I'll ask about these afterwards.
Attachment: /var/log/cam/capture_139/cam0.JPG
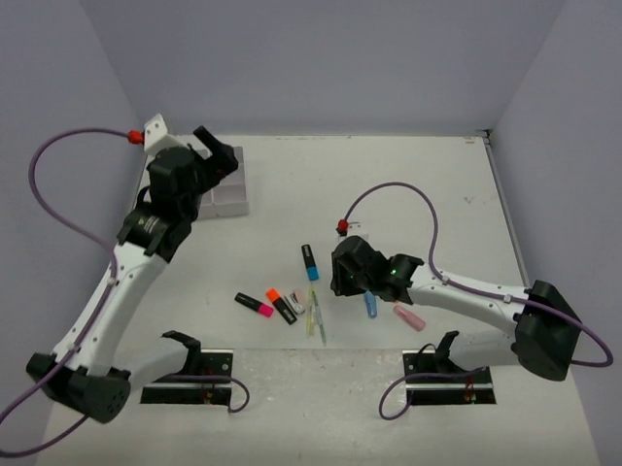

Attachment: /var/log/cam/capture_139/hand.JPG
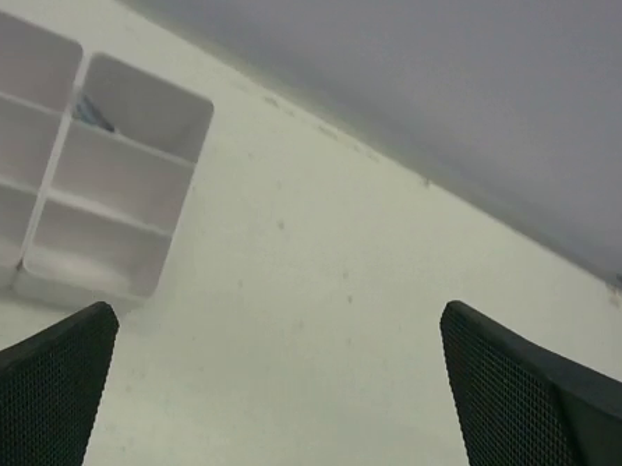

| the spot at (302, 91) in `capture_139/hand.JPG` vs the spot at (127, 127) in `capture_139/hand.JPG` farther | the spot at (302, 91) in `capture_139/hand.JPG` |
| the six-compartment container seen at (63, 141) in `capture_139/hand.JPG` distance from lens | 36.4 cm |
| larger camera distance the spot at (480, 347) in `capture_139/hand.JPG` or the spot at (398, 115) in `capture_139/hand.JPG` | the spot at (398, 115) in `capture_139/hand.JPG` |
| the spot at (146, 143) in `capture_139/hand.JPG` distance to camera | 42.5 cm |
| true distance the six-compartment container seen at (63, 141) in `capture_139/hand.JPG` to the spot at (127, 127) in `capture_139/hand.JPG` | 5.8 cm |
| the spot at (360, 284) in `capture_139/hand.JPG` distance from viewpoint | 59.9 cm |
